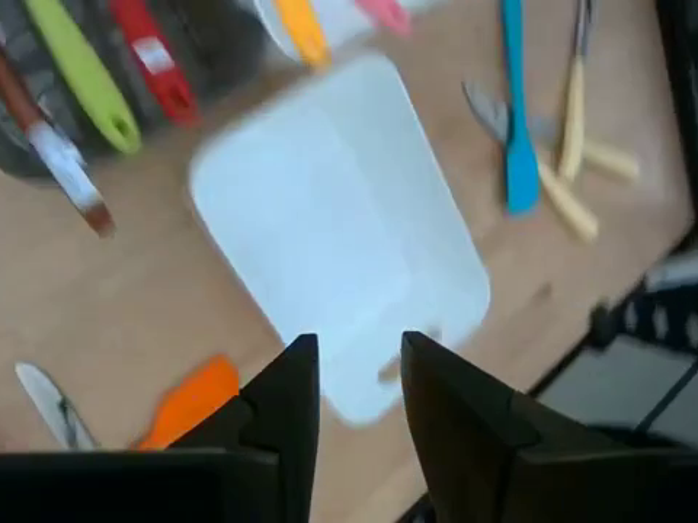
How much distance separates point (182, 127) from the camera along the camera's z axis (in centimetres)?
28.9

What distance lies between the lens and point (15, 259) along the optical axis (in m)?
0.25

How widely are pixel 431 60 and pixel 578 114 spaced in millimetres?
174

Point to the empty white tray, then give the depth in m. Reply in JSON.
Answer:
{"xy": [338, 231], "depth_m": 0.357}

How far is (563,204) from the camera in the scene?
46.7 centimetres

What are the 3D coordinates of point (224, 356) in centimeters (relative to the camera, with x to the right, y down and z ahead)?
(-8.8, 6.8, 32.7)

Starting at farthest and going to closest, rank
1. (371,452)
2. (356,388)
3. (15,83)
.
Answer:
(371,452) → (356,388) → (15,83)

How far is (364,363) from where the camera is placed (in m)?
0.34

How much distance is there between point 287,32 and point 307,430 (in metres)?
0.21

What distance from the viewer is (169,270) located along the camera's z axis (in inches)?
11.75

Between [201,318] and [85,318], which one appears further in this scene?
[201,318]

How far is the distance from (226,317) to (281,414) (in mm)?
268

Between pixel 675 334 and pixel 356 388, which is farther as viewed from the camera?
pixel 675 334

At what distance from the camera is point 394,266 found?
0.39 meters

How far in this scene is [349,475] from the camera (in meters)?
0.40

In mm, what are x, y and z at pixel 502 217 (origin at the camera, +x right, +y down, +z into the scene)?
(138, -40, 438)

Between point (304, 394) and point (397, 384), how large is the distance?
0.820 ft

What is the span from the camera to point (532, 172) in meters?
0.44
